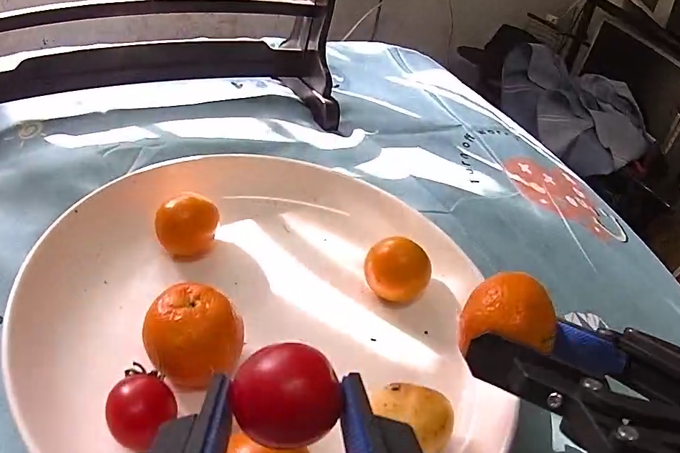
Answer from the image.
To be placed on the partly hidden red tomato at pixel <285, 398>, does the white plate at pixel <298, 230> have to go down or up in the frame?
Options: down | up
down
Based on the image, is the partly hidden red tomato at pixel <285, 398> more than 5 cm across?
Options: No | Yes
No
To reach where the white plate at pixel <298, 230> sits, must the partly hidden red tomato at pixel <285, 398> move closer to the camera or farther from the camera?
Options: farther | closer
farther
